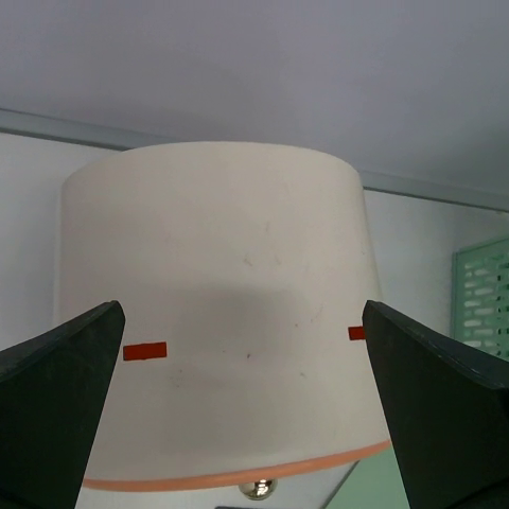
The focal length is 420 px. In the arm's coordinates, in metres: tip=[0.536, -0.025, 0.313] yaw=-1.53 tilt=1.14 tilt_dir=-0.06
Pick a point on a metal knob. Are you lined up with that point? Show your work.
Metal knob: pixel (263, 492)
Spot straight below the gripper: (220, 321)
Offset right in the picture ≈ 0.031 m
Offset up in the picture ≈ -0.085 m
Picture right, in the arm's axes = (cos(yaw), sin(yaw)) = (cos(-1.53), sin(-1.53)) = (0.041, -0.999)
Picture up, in the arm's axes = (-sin(yaw), cos(yaw)) = (0.999, 0.041)
Move = offset right * picture right + offset up * picture up = 0.031 * (0.041, -0.999) + (-0.085) * (0.999, 0.041) = (-0.084, -0.034) m
New position = tip + move = (0.536, -0.025) + (-0.084, -0.034) = (0.452, -0.059) m
Length of the move = sqrt((-0.084)^2 + (-0.034)^2) = 0.091 m
Lined up (within 0.02 m)? 0.091 >= 0.02, so no
